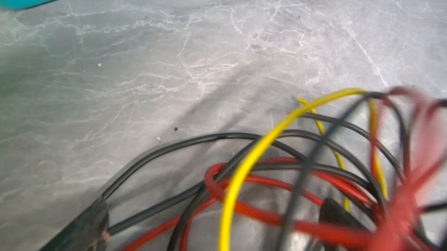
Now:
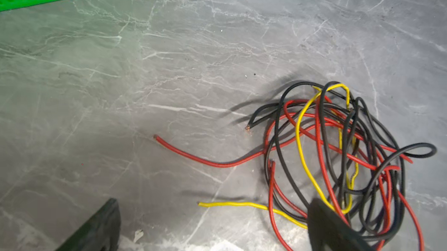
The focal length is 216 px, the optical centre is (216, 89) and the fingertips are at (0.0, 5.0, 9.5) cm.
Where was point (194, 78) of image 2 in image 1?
[45, 184]
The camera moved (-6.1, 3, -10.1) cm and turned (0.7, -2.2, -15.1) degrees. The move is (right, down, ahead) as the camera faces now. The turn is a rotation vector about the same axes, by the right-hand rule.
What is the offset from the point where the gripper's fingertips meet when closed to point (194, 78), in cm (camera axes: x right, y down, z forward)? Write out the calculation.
Match in image 1: (45, 184)
Lens distortion: small
Without the rotation = (45, 184) rotated by (-0.7, 2.2, 15.1) degrees = (39, 139)
Shift in x = 39 − 194 = -155 px
Pixels from centre = 39 − 216 = -177 px
Depth = (focal length × move right − pixels from centre × move ahead) ÷ shift = (216 × (-6.1) − (-177) × (-10.1)) ÷ (-155) = (-1317.6 − 1787.7) ÷ (-155) = -3105.3 ÷ (-155) = 20.0 cm
Right of the camera = (x − centre x) × depth ÷ focal length = (194 − 216) × 20.0 ÷ 216 = -2.0 cm
Down from the camera = (y − centre y) × depth ÷ focal length = (78 − 89) × 20.0 ÷ 216 = -1.0 cm
Offset = (right, down, depth) − fingertips = (-2.0, -1.0, 20.0) − (0.0, 5.0, 9.5) = (-2.0, -6.0, 10.5) cm
Between the fingers? no
